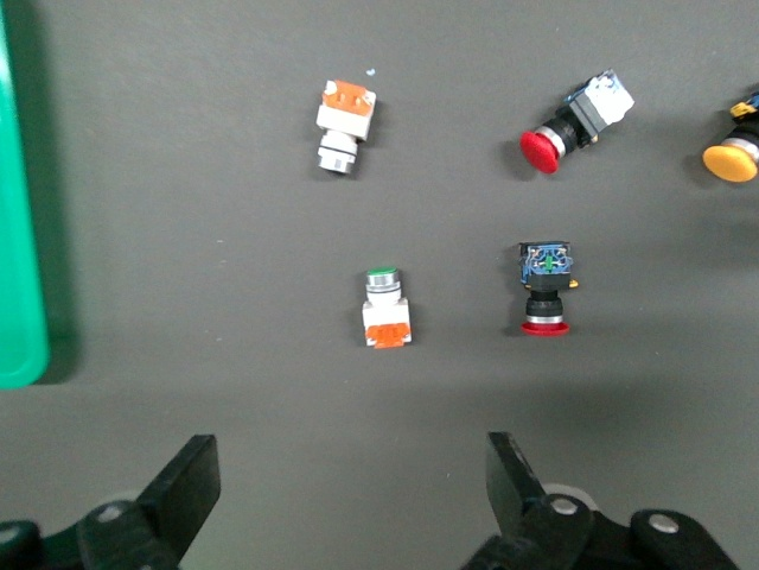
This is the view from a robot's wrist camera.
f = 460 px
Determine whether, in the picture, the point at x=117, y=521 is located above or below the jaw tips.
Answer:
Below
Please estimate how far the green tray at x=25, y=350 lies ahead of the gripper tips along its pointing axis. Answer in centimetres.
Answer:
22.8 cm
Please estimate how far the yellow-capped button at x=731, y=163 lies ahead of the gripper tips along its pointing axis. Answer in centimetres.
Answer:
19.7 cm
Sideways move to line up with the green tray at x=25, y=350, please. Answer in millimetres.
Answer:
Left 298 mm
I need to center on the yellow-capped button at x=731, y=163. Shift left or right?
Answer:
Right
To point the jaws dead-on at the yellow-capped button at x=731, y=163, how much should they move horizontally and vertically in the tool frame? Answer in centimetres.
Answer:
Right 27.5 cm, then up 14.2 cm
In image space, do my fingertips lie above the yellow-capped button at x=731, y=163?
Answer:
No
